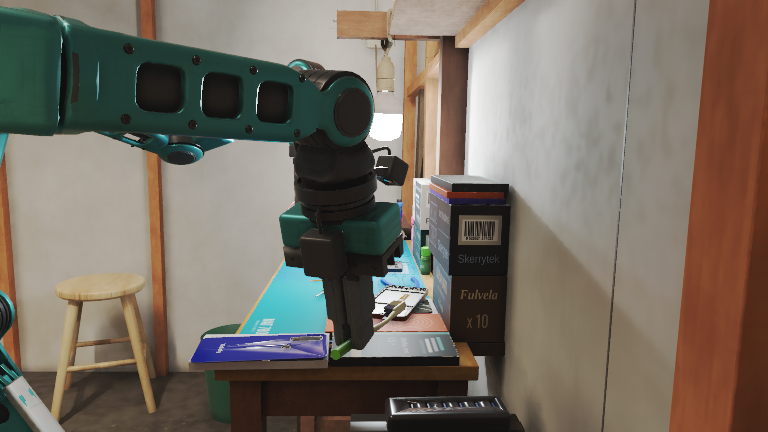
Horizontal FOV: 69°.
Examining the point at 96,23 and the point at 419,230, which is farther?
the point at 96,23

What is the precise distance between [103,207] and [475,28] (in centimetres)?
185.5

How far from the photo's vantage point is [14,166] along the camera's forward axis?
218.5 centimetres

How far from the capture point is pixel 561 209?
57.0 cm

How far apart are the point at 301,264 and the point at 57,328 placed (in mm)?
2235

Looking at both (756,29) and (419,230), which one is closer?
(756,29)

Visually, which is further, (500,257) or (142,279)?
(142,279)

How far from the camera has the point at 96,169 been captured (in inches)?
86.55

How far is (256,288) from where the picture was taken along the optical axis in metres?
2.290

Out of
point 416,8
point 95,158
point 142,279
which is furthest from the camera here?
point 95,158

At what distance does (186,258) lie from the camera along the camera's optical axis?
7.420 ft

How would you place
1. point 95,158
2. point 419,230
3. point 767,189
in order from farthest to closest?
1. point 95,158
2. point 419,230
3. point 767,189

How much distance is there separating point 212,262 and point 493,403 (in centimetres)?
181.6

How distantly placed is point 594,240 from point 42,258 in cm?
234.8

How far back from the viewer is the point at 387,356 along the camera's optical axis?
69.4cm

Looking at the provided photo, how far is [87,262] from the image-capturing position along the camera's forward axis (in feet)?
7.377

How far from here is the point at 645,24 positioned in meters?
0.405

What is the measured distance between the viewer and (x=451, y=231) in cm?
76.0

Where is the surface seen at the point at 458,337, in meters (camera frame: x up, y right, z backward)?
(-0.170, 0.104, -0.781)

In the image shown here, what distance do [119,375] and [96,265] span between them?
0.461 m

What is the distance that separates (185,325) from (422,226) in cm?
150.7

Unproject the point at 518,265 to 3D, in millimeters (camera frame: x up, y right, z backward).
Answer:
(-64, 175, -724)

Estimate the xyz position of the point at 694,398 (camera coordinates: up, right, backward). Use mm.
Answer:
(-87, 148, -265)
